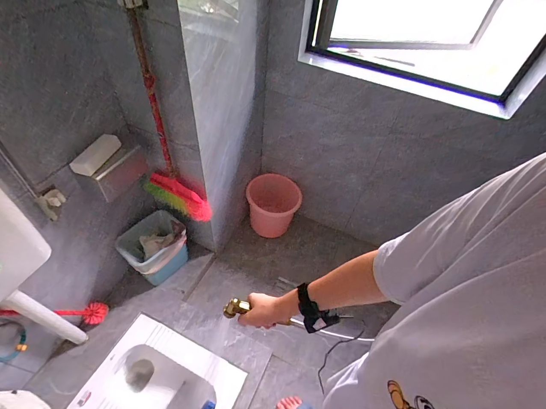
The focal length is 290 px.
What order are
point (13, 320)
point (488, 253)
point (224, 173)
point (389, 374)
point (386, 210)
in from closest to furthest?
1. point (488, 253)
2. point (389, 374)
3. point (13, 320)
4. point (224, 173)
5. point (386, 210)

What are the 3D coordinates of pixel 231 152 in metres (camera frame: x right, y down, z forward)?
(-0.201, -0.251, 1.383)

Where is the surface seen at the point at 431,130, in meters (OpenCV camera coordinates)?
(0.639, -0.297, 1.152)

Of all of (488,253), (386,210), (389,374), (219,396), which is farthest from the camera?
(386,210)

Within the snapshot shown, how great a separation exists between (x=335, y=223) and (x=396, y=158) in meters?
0.535

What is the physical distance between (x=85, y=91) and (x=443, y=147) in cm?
134.4

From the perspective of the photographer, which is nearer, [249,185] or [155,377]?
[155,377]

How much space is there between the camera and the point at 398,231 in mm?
1657

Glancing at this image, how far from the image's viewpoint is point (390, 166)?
1.396 meters

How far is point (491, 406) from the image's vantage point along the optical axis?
0.643ft

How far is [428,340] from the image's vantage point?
0.267 meters

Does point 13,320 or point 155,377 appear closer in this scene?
point 13,320

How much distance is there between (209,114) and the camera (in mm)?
1065

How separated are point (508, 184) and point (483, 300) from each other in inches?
4.03

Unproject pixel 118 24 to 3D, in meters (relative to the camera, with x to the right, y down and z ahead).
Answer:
(-0.431, -0.503, 0.799)

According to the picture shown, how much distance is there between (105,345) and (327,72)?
150.7 centimetres

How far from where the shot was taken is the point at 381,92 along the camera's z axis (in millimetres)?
1137

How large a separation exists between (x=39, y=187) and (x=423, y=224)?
1029mm

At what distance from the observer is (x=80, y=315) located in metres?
1.208

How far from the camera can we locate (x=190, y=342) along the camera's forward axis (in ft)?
4.147

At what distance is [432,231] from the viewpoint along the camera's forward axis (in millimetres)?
339

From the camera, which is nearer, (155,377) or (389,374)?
(389,374)

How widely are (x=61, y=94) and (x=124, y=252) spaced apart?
2.136ft
